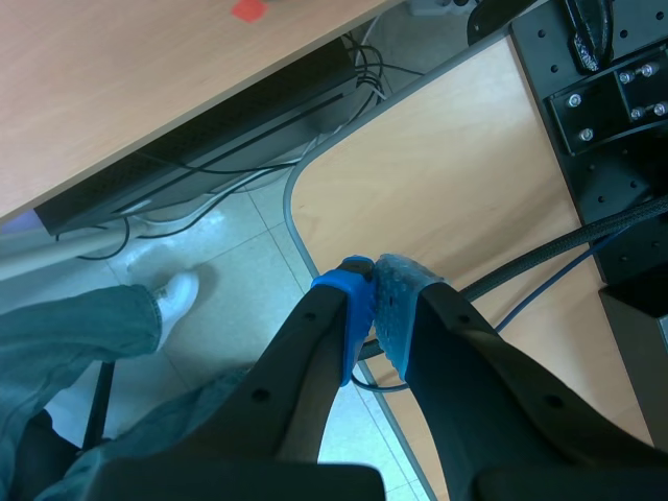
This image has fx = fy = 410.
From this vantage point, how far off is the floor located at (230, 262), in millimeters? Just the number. 1113
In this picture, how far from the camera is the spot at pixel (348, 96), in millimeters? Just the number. 628
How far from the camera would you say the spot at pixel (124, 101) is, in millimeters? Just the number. 364
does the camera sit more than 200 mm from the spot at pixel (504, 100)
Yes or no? yes
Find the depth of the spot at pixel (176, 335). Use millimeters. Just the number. 1161
